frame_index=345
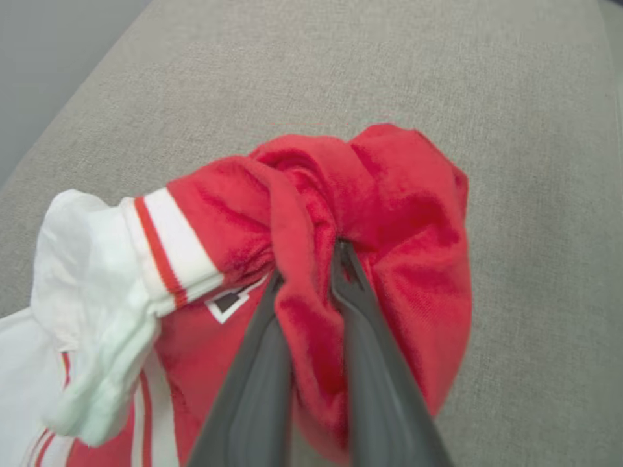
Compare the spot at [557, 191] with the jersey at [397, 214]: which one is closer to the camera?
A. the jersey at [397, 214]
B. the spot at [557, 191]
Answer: A
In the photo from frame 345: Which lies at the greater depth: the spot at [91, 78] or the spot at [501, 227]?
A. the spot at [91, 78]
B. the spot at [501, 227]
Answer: A
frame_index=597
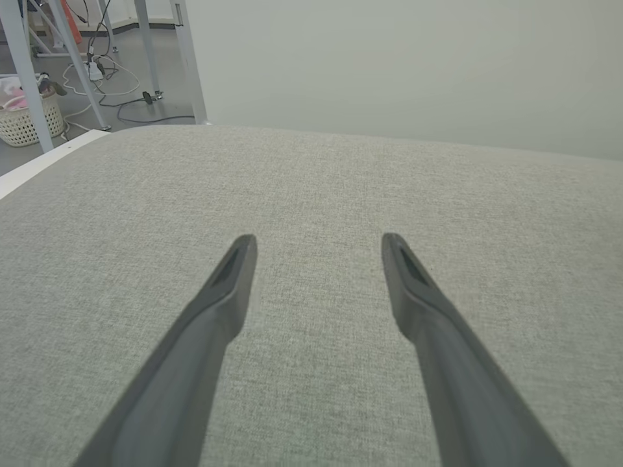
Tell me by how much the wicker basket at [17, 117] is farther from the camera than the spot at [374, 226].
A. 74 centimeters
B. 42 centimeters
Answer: A
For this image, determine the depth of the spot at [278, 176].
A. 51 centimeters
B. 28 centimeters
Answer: B
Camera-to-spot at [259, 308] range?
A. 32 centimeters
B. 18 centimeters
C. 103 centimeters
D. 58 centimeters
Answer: B
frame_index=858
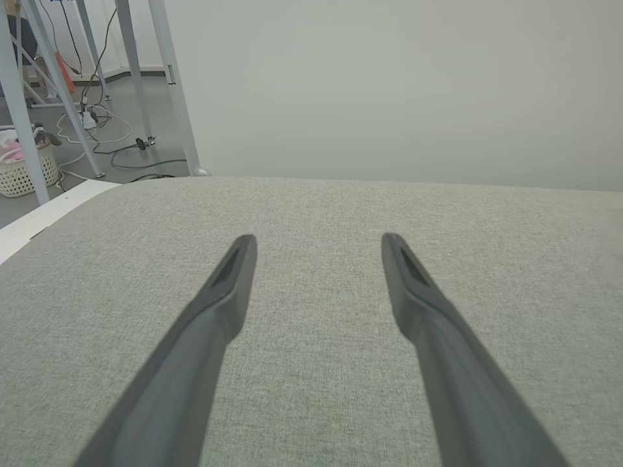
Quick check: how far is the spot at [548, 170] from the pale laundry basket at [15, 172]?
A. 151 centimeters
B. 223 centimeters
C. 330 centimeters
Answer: A
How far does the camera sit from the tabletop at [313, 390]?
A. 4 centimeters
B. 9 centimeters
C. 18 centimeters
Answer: C
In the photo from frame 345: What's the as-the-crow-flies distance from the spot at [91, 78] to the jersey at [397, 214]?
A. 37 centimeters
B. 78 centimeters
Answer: A
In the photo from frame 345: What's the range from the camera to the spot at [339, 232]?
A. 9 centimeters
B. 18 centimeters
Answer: A
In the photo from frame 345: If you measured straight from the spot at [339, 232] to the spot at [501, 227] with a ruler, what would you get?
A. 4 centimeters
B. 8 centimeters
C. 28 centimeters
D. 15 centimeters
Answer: D
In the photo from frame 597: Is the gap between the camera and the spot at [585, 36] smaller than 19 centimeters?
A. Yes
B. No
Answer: B
